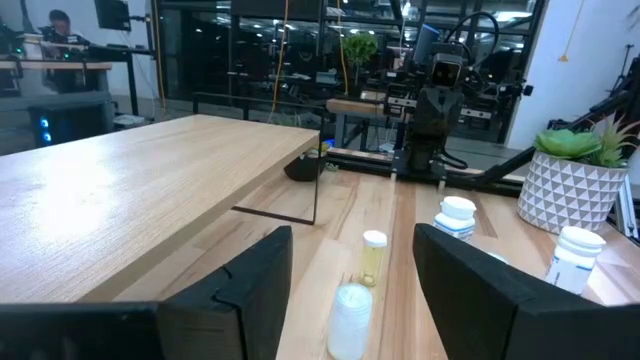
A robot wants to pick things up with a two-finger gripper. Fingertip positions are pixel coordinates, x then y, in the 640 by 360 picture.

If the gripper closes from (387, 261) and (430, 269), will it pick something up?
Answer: No

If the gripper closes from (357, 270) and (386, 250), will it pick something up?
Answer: Yes

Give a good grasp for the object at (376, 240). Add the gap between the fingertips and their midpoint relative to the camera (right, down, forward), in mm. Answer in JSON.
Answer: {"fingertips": [[350, 255], [392, 263]], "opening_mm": 48, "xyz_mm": [56, 87, 374]}

